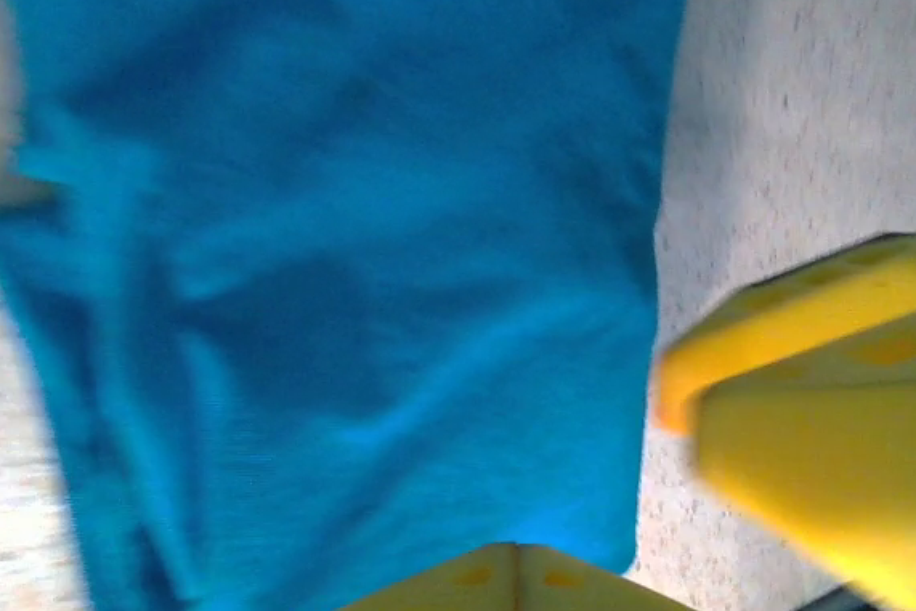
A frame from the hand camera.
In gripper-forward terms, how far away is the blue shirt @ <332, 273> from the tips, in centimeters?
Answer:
6.0
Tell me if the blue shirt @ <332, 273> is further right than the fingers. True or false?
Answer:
False
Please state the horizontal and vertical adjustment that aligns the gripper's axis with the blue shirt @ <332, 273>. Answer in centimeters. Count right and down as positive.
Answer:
(-4.0, -2.6)
